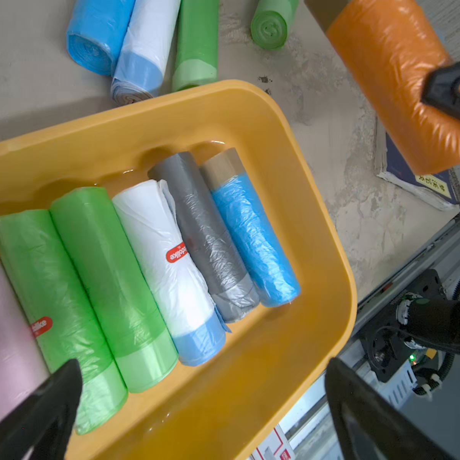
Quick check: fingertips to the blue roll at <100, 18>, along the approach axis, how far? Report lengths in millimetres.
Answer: 214 millimetres
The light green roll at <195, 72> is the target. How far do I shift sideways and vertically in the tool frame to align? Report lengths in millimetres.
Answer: Left by 9 millimetres, up by 97 millimetres
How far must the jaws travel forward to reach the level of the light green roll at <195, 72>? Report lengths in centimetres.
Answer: 22.7 centimetres
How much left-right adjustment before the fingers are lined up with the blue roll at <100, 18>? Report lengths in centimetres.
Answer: Left by 9.1 centimetres
